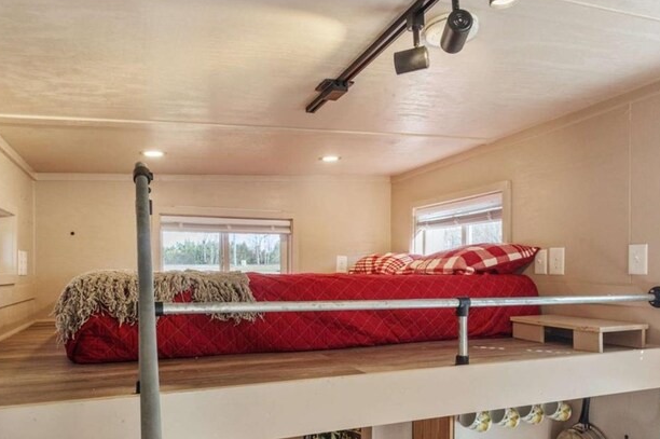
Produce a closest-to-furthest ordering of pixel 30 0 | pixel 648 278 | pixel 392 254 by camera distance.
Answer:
1. pixel 30 0
2. pixel 648 278
3. pixel 392 254

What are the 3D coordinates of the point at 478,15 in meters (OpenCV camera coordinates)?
(0.45, -0.62, 1.43)

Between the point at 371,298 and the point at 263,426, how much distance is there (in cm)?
84

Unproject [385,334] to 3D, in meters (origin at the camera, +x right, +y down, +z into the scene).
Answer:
(0.25, 0.52, 2.13)

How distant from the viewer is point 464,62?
1.78m

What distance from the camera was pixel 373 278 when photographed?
88.4 inches

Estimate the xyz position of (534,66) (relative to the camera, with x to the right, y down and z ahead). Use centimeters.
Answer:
(80, -60, 183)

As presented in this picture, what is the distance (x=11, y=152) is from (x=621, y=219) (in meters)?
3.30

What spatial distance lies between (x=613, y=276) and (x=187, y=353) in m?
1.96

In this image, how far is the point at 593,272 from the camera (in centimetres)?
232

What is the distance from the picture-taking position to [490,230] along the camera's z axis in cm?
316

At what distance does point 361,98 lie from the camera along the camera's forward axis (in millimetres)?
2174

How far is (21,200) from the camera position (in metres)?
3.08

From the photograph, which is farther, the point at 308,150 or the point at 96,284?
the point at 308,150

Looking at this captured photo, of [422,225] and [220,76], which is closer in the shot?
[220,76]

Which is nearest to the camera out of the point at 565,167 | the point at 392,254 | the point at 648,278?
the point at 648,278

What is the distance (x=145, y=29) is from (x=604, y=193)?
212cm

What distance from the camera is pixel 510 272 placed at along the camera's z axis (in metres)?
2.65

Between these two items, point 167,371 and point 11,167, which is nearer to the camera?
point 167,371

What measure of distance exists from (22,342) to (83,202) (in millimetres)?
1441

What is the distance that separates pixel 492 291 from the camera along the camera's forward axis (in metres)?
2.45

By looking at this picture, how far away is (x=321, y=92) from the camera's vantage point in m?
2.05

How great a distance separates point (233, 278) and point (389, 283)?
76 centimetres
